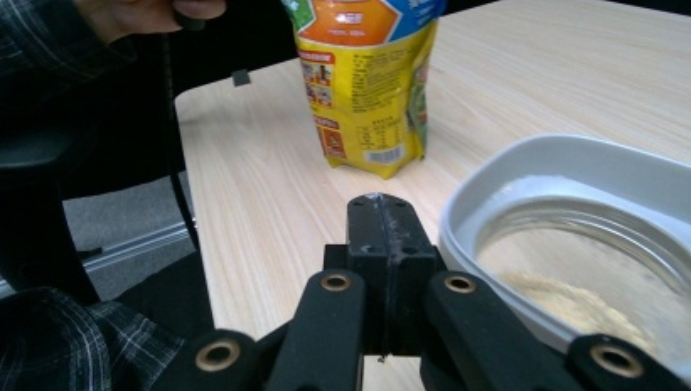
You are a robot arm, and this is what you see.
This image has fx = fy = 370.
Camera distance of pixel <452, 140>? A rough figure will do. -> Close to 310 millimetres.
Camera distance of the pouch located at <366, 76>? A rough figure will do. -> Close to 237 millimetres.
Camera distance of the jar located at <573, 238>? A rough figure will do. -> Close to 221 millimetres.
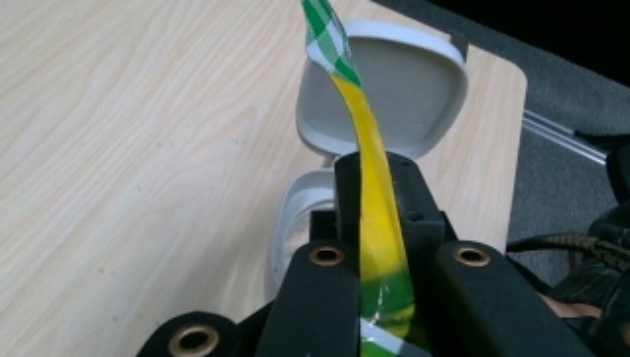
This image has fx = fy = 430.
Camera distance of pixel <617, 263>? A rough figure will do. -> Close to 235 millimetres.
Camera distance of pixel <272, 166>? A rough figure will do. -> Close to 341 millimetres.
Camera distance of pixel <542, 42>? A rough figure will do. -> Close to 1167 millimetres.
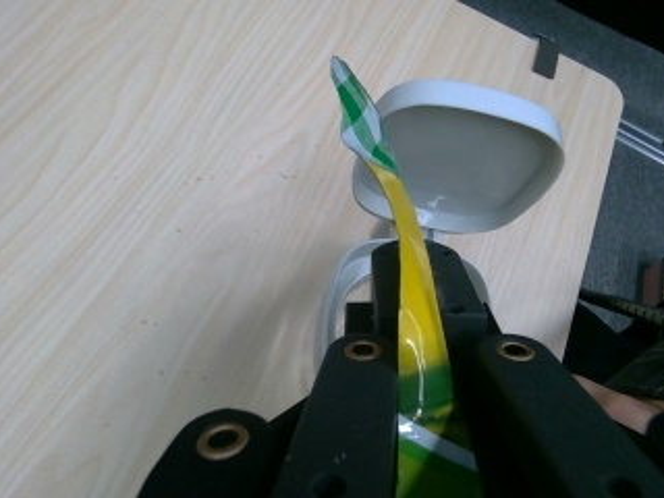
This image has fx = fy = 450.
Camera distance of the hinged lid swung open located at <472, 156>? A rough figure will do. -> Close to 171 millimetres.
Camera distance of pixel <555, 102>? A rough figure will do. -> Close to 390 millimetres.
Camera distance of pixel <447, 328>? A rough figure will do. -> Close to 81 millimetres.
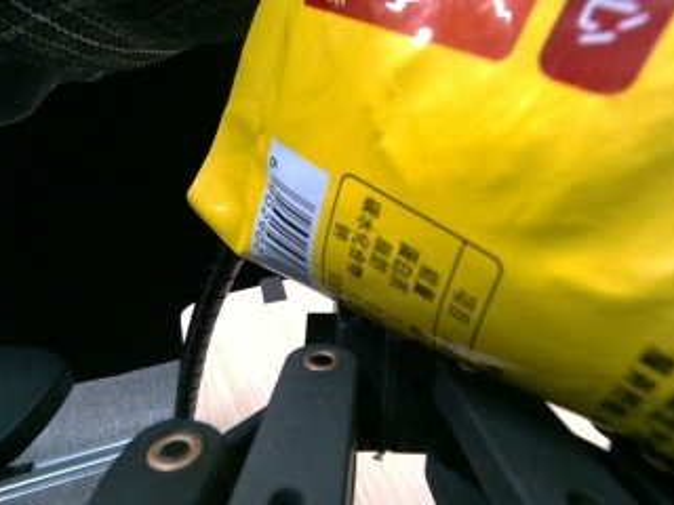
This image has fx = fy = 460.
Camera distance of the snack bag located at <557, 190>? A rough figure will do. -> Close to 49 millimetres.
Camera distance of pixel <386, 146>? A rough figure will do. -> Close to 58 millimetres.
Camera distance of pixel <557, 261>? A rough figure will do. -> Close to 51 millimetres.
